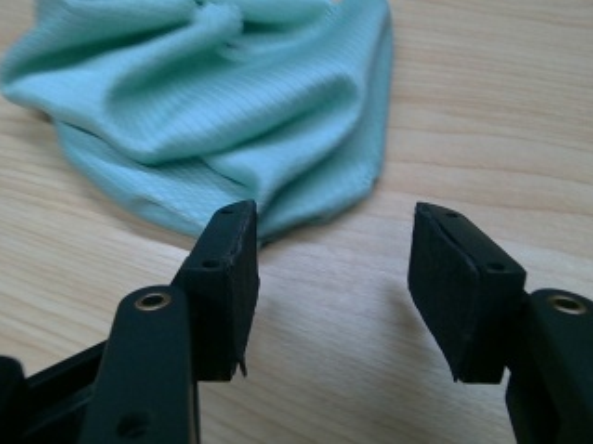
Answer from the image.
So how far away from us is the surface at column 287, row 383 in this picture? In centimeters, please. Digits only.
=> 10.4
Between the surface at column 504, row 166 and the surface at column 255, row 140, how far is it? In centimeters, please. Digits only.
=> 8.5
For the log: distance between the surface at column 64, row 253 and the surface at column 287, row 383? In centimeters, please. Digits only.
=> 8.0
